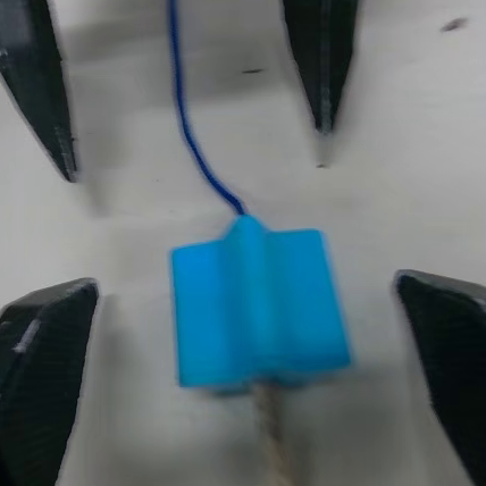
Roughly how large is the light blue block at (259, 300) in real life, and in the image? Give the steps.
Actual size ≈ 3.2 cm
Edges: (175, 306), (337, 295)
Apparent size = √((337 − 175)² + (306 − 295)²) = 162 px
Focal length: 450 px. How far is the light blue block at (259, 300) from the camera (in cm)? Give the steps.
Depth = focal length × actual size ÷ apparent size = 450 × 3.2 ÷ 162 = 8.9 cm
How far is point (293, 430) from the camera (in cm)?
9.2
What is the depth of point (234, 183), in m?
0.116
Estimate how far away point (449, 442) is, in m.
0.088
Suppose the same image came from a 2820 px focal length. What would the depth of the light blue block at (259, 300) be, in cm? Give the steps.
Depth = focal length × actual size ÷ apparent size = 2820 × 3.2 ÷ 162 = 55.7 cm
